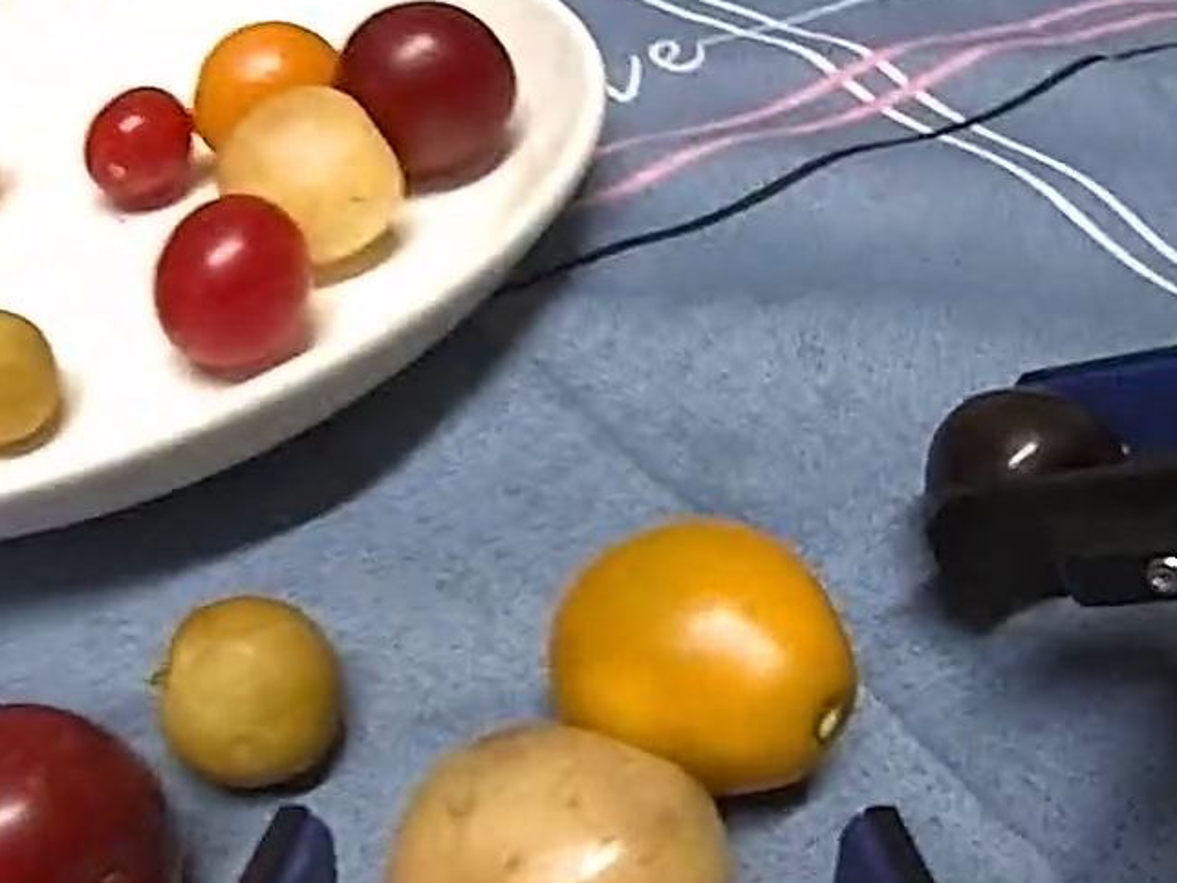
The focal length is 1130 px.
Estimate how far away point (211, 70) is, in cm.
23.7
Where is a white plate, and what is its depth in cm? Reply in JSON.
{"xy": [37, 48], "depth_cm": 30.1}
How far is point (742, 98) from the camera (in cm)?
28.2
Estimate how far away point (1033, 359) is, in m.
0.213
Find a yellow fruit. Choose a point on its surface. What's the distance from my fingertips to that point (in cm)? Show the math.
Where the fingertips would meet: at (579, 831), depth ≈ 13.1 cm
Yellow fruit: at (698, 643), depth ≈ 13.5 cm
Forward = object depth − fingertip depth = 13.5 − 13.1 = 0.4 cm
Right of the fingertips ≈ 1.4 cm
Down from the fingertips ≈ -2.2 cm
Distance = √(forward² + right² + down²) = √(0.4² + 1.4² + (-2.2)²) = 2.6 cm
